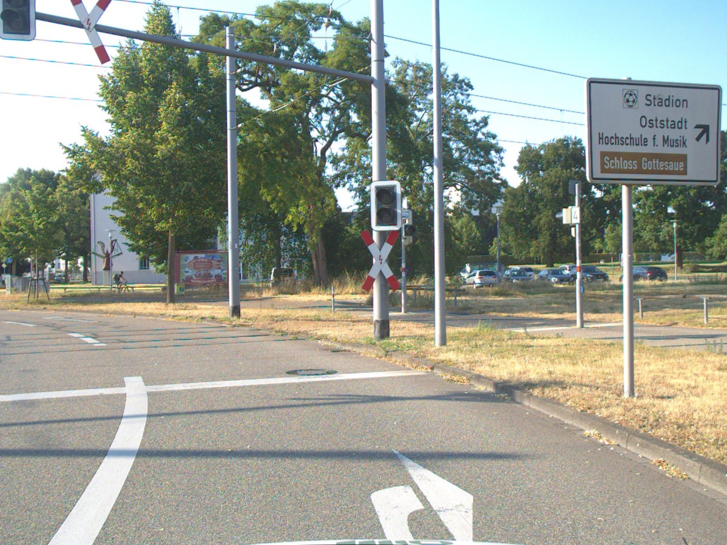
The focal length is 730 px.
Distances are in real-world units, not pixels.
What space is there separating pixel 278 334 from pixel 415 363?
6.97 metres

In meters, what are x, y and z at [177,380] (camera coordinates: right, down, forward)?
(-2.64, 1.47, 10.39)

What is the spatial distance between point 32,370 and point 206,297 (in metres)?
26.6

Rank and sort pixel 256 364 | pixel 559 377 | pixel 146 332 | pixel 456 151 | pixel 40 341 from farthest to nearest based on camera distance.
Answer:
1. pixel 456 151
2. pixel 146 332
3. pixel 40 341
4. pixel 256 364
5. pixel 559 377

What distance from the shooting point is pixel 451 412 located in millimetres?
7887

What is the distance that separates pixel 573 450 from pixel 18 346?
13.1 metres

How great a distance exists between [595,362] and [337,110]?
2324cm

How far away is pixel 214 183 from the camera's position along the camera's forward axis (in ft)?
91.5

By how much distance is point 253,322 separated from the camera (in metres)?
21.8

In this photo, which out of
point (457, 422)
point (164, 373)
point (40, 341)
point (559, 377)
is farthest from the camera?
point (40, 341)

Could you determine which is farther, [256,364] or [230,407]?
[256,364]

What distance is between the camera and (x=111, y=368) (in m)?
11.9

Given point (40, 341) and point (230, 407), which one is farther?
point (40, 341)

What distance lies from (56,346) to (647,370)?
39.1 ft

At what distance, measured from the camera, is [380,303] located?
97.1ft

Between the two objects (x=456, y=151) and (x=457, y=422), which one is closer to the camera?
(x=457, y=422)

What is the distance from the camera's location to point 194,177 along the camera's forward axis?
27915 millimetres

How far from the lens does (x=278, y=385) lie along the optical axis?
988 cm

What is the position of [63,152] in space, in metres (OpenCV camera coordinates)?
(-12.11, -4.62, 29.48)

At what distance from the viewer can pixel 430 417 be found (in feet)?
25.2

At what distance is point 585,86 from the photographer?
806 cm

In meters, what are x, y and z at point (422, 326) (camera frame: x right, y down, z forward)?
(1.62, 1.41, 20.19)

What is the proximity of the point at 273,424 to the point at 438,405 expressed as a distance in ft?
6.40
